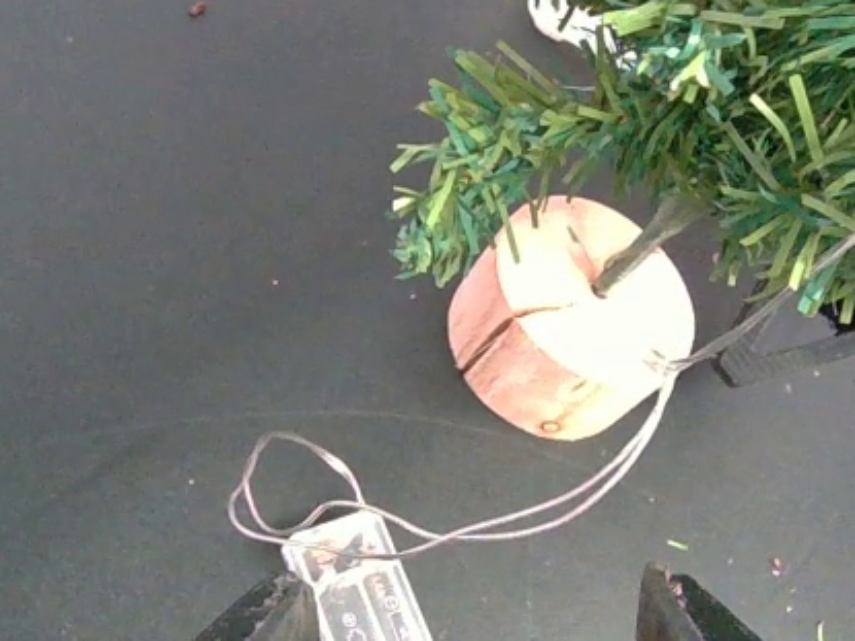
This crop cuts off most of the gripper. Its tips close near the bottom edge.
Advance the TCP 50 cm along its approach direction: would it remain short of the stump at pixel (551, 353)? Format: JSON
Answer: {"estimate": false}
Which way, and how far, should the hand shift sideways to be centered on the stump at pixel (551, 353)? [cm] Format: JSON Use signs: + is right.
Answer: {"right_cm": 2.4}
